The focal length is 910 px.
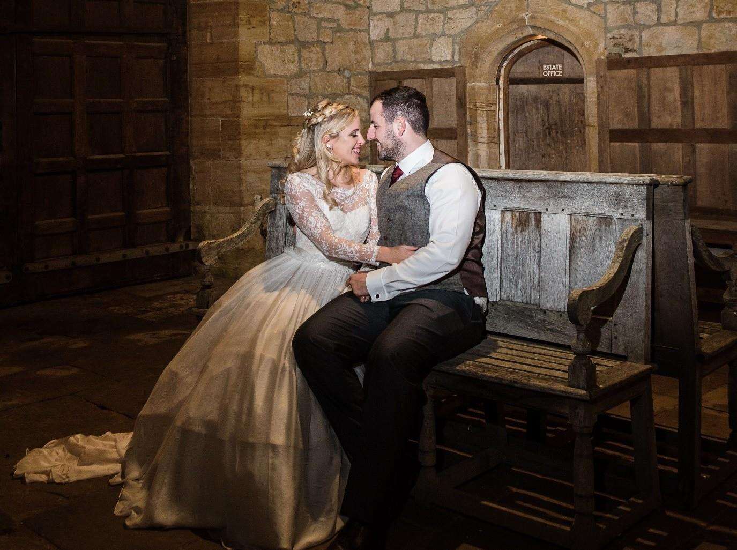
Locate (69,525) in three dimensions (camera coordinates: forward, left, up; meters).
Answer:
(3.11, 1.03, -0.86)

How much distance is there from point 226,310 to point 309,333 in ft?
1.82

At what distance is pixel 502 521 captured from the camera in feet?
10.0

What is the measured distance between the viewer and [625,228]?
128 inches

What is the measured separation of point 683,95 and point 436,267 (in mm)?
3870

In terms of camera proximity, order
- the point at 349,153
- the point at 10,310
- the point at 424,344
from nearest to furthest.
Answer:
the point at 424,344, the point at 349,153, the point at 10,310

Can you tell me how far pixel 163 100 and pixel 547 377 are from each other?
206 inches

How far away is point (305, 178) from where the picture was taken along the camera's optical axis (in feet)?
12.0

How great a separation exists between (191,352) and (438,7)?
191 inches

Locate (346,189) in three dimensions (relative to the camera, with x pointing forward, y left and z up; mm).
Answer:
(3740, 91, 353)

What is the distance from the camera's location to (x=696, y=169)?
6320mm

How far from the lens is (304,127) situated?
12.3ft

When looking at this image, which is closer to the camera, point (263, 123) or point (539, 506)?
point (539, 506)

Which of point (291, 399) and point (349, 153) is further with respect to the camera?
point (349, 153)

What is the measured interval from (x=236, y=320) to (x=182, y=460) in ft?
1.93

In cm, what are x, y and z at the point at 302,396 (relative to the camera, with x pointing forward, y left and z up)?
(317, 23, -43)

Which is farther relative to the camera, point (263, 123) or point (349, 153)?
point (263, 123)

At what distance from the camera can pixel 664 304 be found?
3.28 metres

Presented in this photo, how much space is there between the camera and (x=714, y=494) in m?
3.33

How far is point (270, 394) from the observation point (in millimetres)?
3154

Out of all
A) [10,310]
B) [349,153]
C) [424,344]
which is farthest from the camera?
[10,310]

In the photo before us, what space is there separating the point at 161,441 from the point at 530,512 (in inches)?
54.5

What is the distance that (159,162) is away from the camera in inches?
292
